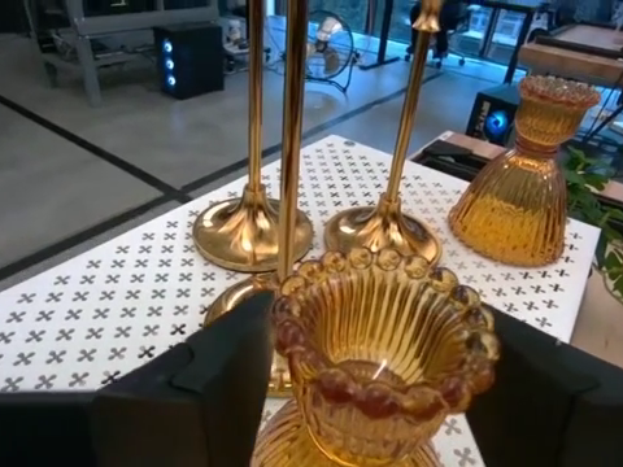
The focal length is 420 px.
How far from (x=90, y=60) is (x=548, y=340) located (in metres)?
3.550

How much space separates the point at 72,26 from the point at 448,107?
9.477ft

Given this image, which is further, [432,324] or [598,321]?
[598,321]

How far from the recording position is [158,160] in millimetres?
2468

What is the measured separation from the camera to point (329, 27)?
401.9cm

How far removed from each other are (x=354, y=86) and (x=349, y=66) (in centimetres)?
25.7

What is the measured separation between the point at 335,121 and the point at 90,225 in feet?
6.276

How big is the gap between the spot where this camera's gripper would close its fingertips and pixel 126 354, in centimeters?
12.0

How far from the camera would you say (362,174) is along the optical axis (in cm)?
32.4

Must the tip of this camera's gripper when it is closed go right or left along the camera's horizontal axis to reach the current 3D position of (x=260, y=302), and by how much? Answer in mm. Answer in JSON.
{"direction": "left", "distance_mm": 24}

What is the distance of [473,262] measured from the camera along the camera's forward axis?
240 mm

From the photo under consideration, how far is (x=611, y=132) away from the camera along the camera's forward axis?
2701 millimetres

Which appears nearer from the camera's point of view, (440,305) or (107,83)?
(440,305)

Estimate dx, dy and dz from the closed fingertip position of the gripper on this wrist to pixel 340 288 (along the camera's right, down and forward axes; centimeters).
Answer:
(-0.6, -0.8, -1.5)

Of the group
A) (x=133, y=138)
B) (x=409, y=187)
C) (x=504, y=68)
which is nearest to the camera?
(x=409, y=187)

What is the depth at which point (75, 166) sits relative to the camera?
7.677 feet

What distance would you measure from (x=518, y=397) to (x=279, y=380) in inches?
4.42

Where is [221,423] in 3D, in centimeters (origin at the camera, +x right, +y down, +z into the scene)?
(-1.4, 3.0, 6.6)

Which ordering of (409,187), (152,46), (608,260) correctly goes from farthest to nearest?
(152,46), (608,260), (409,187)

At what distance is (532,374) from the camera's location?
0.216 ft

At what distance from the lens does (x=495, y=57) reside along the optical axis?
4.467m

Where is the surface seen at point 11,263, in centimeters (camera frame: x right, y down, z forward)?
(-119.2, 12.1, 167.8)

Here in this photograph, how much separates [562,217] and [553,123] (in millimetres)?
56

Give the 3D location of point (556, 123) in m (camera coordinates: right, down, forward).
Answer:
(0.130, -0.058, 0.219)

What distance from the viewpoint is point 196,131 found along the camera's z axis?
2837 millimetres

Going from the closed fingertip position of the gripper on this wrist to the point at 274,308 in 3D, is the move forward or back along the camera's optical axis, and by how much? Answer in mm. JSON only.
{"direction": "back", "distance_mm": 21}

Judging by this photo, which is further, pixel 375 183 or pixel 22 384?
pixel 375 183
